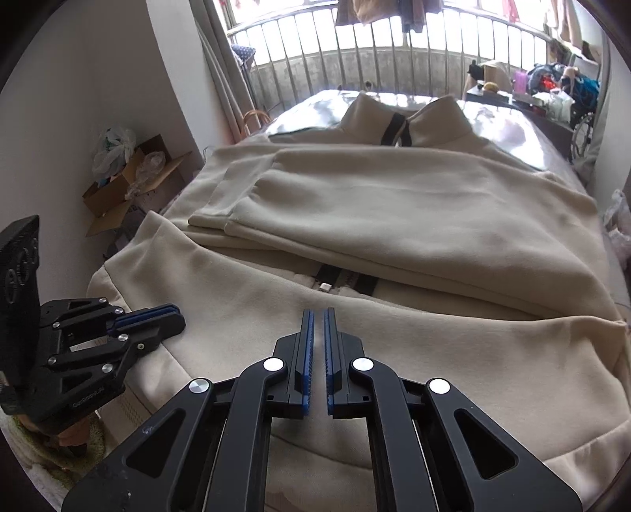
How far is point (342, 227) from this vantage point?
6.69 inches

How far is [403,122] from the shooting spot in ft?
0.83

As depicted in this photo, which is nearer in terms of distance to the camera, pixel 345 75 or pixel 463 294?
pixel 463 294

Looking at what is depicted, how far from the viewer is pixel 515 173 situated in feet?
0.60

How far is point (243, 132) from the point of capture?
1.05 m

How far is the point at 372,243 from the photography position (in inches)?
6.09

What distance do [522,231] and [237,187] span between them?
0.27 m

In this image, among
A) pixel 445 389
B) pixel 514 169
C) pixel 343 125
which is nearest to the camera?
pixel 445 389

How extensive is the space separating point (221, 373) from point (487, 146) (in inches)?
14.07

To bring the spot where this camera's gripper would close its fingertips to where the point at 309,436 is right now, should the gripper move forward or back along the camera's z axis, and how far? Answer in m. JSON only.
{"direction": "back", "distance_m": 0.040}

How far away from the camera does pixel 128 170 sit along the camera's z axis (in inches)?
27.02

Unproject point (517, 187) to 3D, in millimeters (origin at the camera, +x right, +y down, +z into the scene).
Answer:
(194, -71, 175)

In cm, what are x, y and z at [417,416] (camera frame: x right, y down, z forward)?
(3.0, 5.0, 6.1)

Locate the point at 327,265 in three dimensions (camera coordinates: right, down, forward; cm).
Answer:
(0.4, 0.4, 17.4)

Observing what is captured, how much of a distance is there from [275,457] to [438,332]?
4.16 inches

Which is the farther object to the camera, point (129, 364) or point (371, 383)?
point (129, 364)

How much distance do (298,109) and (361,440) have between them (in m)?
0.60

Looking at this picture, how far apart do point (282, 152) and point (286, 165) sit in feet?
0.07

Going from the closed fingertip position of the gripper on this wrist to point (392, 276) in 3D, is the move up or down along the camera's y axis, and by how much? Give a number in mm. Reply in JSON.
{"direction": "up", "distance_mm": 26}

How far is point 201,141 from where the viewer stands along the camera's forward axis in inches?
33.68

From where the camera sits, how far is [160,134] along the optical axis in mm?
773

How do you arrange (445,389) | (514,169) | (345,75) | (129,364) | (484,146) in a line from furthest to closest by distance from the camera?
(345,75) > (484,146) > (514,169) > (129,364) > (445,389)

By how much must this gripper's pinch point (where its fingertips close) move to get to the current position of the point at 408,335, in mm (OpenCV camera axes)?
(43, 2, -15)

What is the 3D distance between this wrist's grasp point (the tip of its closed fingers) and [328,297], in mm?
23

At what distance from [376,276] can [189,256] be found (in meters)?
0.15

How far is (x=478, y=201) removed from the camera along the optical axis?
0.16 m

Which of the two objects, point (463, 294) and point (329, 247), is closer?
point (463, 294)
